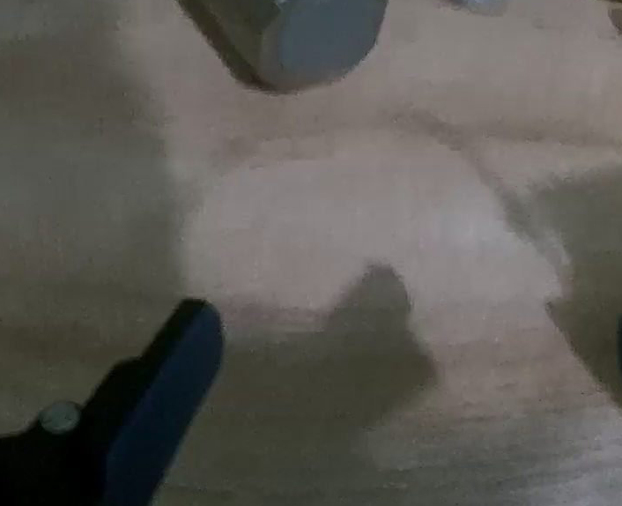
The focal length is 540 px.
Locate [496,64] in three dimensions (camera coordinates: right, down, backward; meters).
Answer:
(0.110, -0.112, -0.296)

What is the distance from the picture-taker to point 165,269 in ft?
0.67

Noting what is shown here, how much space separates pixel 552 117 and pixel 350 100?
0.12 m

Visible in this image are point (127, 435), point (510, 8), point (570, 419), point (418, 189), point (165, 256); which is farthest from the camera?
point (510, 8)

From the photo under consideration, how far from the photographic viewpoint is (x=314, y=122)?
25.4cm

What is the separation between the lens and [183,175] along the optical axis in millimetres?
230

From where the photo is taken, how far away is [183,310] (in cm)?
11.4

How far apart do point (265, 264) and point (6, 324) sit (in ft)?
0.35

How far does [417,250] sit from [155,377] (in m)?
0.14

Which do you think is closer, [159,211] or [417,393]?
[417,393]

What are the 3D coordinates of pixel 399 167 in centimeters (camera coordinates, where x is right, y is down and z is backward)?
(4.0, -3.9, -24.2)

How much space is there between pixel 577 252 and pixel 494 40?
0.17 m

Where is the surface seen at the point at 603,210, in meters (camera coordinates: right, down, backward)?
(0.141, -0.018, -0.235)

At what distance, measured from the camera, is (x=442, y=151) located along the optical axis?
250mm

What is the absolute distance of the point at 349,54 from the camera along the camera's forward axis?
0.26 m

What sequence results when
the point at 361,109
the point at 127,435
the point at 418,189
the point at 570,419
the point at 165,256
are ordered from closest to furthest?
the point at 127,435 < the point at 570,419 < the point at 165,256 < the point at 418,189 < the point at 361,109

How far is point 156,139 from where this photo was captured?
0.24m

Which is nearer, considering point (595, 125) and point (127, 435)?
point (127, 435)

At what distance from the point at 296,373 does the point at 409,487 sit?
0.177 feet

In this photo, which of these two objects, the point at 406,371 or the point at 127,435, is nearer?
the point at 127,435

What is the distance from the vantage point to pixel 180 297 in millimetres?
198

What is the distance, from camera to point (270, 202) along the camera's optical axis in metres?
0.23

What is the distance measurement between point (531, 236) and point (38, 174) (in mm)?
224
